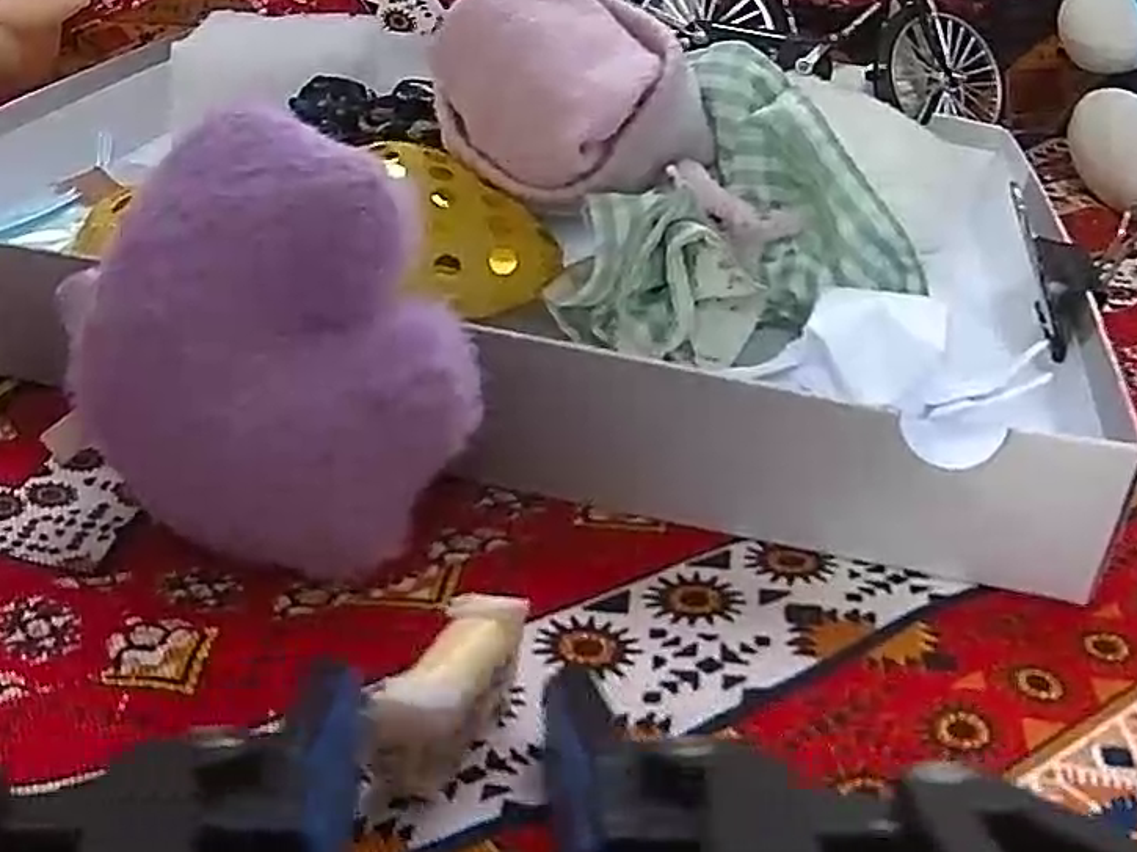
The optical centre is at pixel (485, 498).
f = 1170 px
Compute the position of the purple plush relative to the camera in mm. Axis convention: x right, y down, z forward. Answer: (-28, -10, 188)
